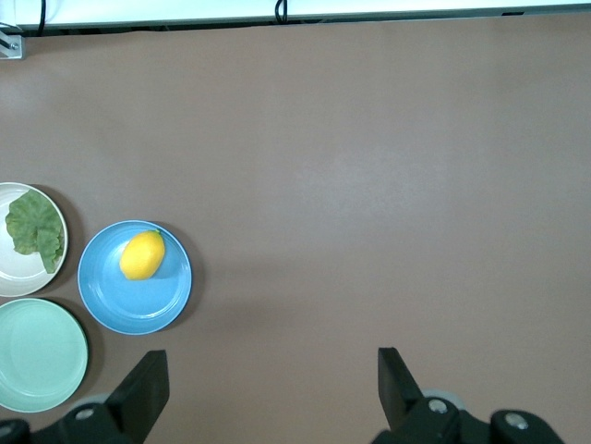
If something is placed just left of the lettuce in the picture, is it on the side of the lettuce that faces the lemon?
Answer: no
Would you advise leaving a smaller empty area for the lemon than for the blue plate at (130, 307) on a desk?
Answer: yes
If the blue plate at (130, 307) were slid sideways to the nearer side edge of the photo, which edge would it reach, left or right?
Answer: left
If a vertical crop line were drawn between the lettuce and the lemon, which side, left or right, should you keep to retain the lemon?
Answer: right
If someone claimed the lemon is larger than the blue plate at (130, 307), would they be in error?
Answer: yes
